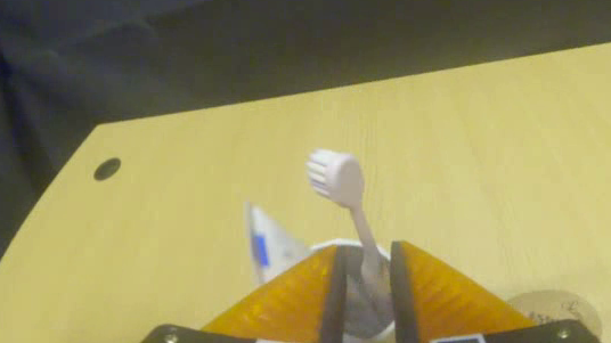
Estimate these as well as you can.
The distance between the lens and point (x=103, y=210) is 445 mm.
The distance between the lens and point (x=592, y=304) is 178 mm.
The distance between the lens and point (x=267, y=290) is 122 mm.
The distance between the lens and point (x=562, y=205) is 250 mm.
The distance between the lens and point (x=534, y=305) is 199 mm.
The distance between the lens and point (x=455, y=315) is 96 mm.
